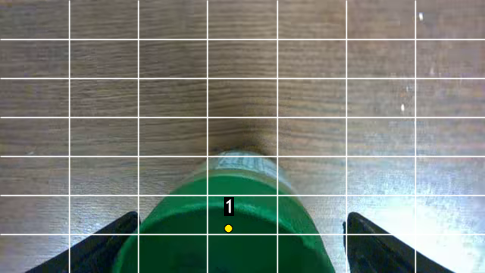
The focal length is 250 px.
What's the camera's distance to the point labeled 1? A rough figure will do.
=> 0.06 meters
